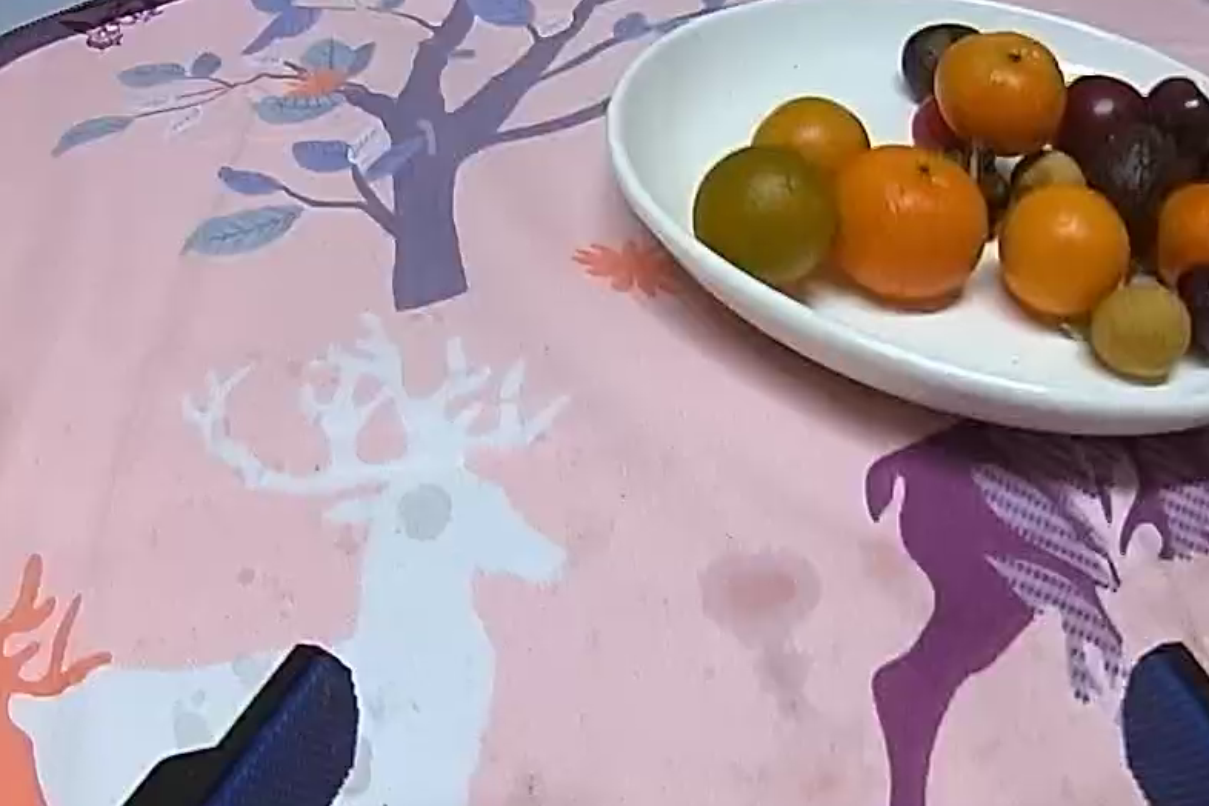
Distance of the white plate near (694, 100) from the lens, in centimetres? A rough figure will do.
32
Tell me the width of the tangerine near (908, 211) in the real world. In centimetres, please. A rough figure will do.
4
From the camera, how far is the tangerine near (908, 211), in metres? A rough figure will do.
0.24
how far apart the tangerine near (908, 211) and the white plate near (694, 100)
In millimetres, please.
112
